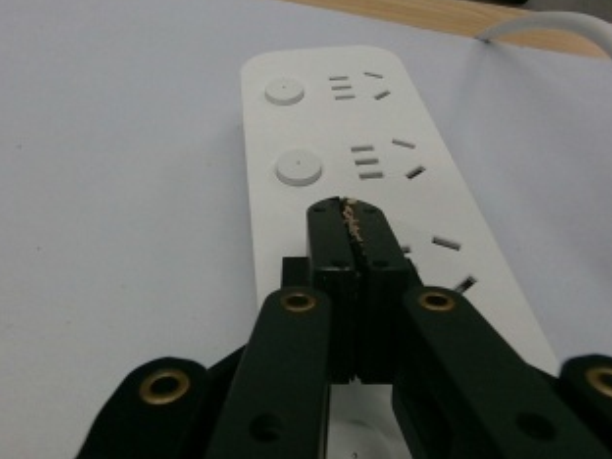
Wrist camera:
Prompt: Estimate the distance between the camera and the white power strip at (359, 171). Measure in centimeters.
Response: 13.1

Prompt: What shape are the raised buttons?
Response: The raised buttons are round.

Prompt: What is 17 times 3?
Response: Fifty-one

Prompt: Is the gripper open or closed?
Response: The gripper is closed.

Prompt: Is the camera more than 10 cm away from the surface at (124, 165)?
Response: yes

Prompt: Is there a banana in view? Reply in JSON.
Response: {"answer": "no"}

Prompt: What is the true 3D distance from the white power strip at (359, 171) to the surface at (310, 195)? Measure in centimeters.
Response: 1.8

